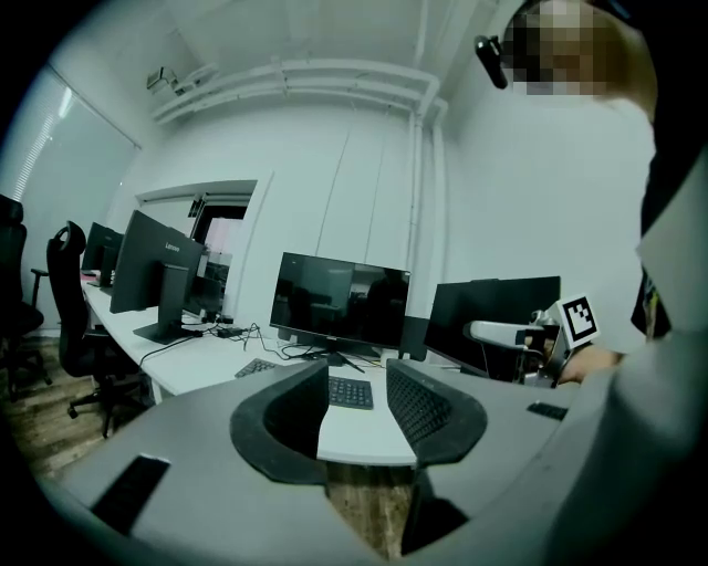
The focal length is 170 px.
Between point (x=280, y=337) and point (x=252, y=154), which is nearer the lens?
point (x=280, y=337)
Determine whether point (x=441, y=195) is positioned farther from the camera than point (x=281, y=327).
yes
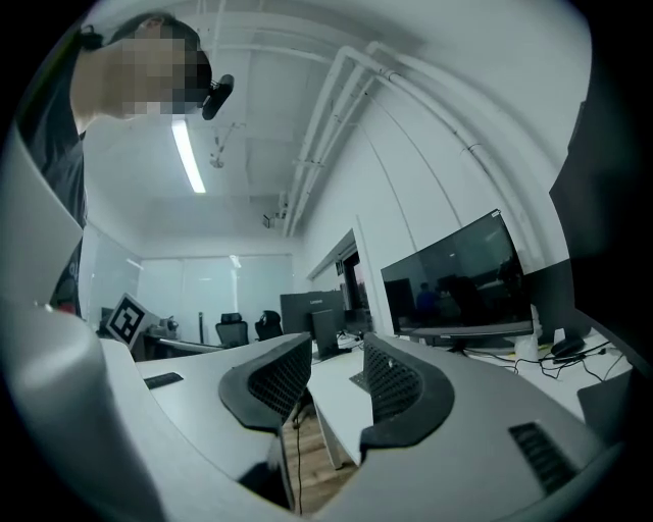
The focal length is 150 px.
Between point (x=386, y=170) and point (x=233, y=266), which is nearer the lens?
point (x=386, y=170)
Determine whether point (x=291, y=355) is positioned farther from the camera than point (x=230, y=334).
no
